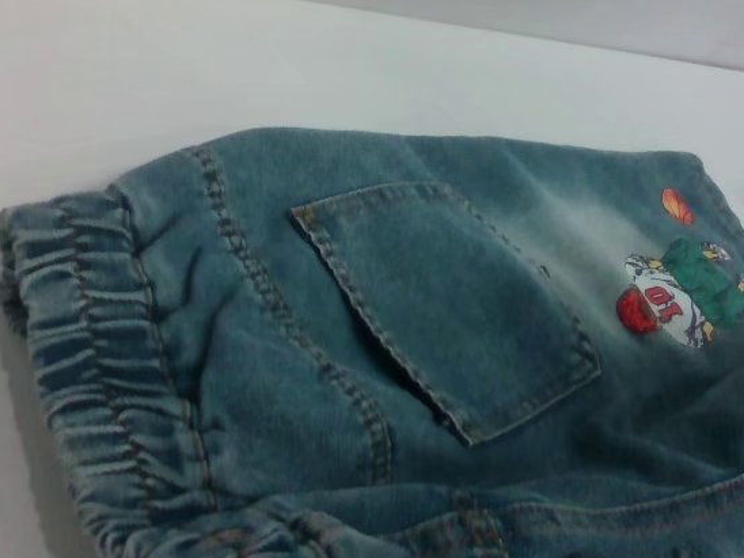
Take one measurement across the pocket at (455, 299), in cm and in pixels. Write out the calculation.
Actual span ≈ 12.0 cm
Edge pixels: (383, 186), (530, 417)
Span in pixels = √((530 − 383)² + (417 − 186)²) = 274 px
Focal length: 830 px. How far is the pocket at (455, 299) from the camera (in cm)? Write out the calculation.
Depth = focal length × actual span / span in pixels = 830 × 12.0 / 274 = 36.4 cm
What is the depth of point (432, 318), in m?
0.352
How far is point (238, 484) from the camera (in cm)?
24.4
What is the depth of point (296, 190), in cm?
34.9
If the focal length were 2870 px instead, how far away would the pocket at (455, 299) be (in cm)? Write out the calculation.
Depth = focal length × actual span / span in pixels = 2870 × 12.0 / 274 = 125.7 cm
